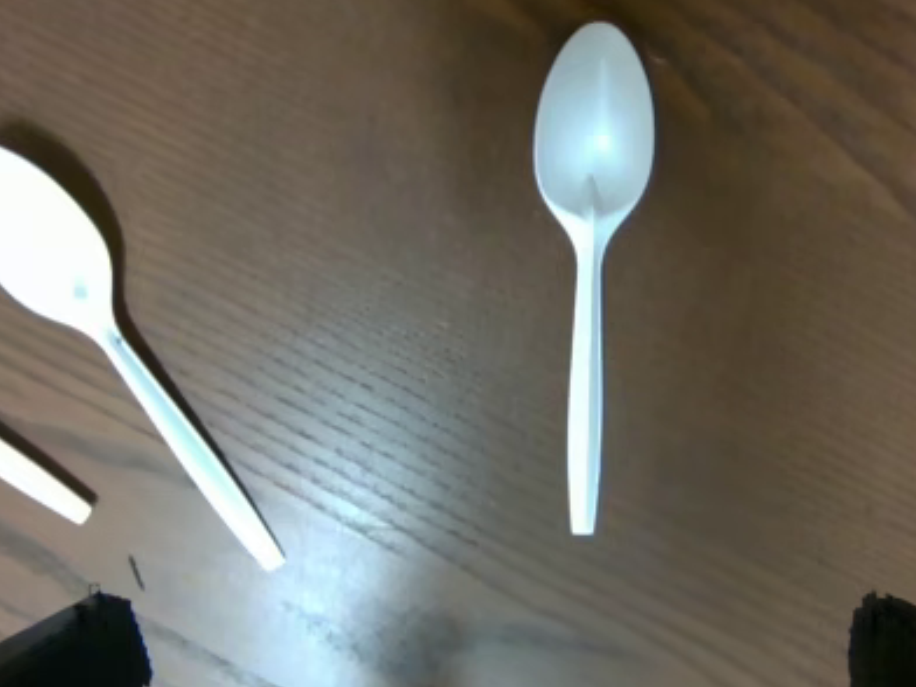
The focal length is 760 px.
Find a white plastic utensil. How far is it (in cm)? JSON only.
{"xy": [592, 127], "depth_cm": 23.6}
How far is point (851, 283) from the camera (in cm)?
25.8
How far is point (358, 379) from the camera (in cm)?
26.3
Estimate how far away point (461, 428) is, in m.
0.27
